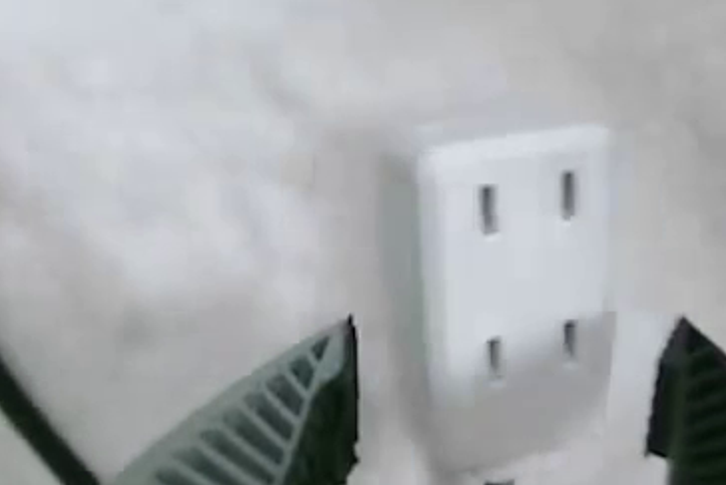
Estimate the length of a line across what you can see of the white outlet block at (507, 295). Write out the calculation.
Real size ≈ 3.4 cm
Endpoints: (390, 297), (608, 294)
Apparent size = √((608 − 390)² + (297 − 294)²) = 218 px
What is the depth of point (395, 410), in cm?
15.2
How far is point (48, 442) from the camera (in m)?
0.155
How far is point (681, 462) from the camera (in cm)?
10.1
